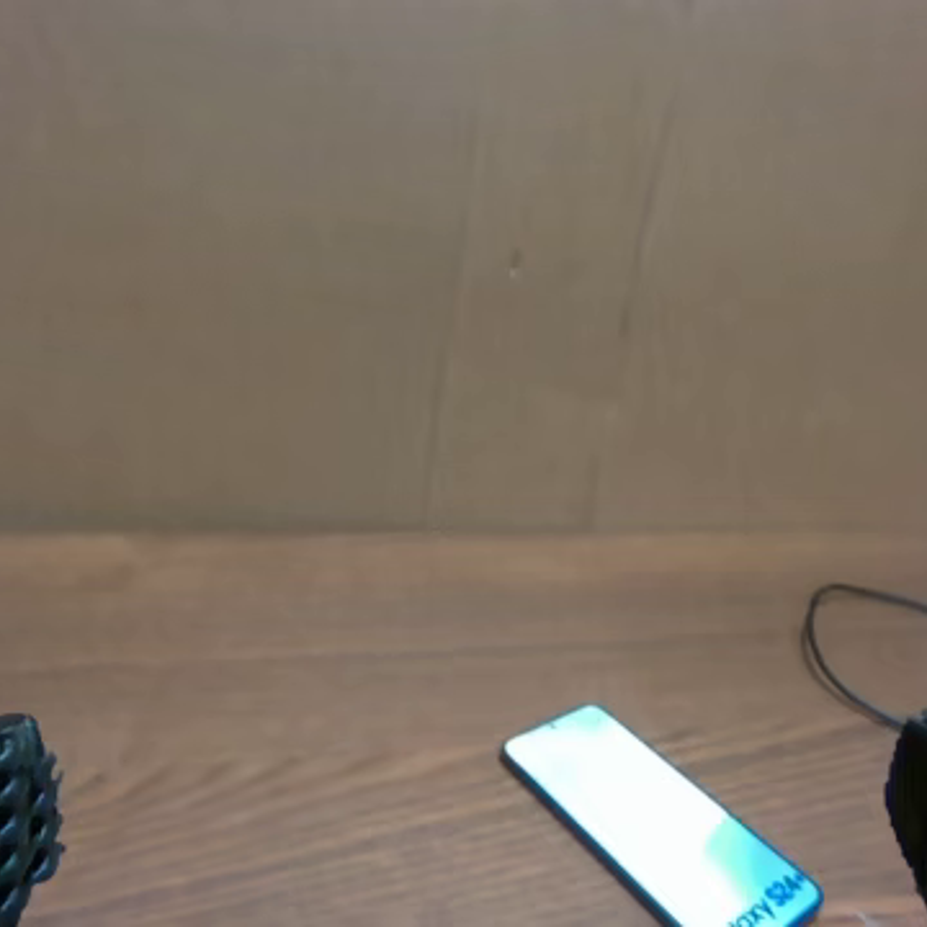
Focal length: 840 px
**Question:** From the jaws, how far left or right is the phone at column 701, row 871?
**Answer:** right 11.7 cm

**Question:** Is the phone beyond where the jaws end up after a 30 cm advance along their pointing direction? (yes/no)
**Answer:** no

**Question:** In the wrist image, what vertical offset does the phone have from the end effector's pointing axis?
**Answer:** down 27.2 cm

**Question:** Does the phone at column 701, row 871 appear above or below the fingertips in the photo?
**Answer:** below

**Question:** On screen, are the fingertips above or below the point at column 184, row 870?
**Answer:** above

